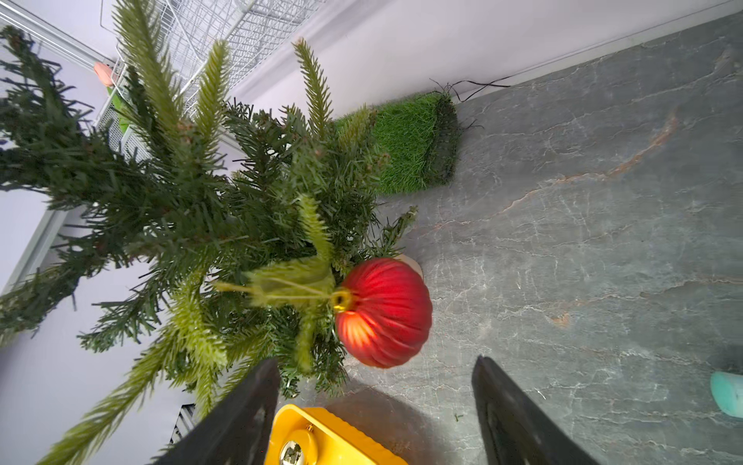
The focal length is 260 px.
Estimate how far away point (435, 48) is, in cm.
39.4
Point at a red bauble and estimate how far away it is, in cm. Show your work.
Location: (383, 305)
Opposite edges: (335, 323), (431, 302)
Size in pixels = √((431 - 335)² + (323 - 302)²) = 98 px
True size ≈ 5.1 cm
Distance = focal length · true size / size in pixels = 260 · 5.1 / 98 = 13.5 cm
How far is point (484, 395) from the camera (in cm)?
8.2
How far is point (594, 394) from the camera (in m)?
0.235
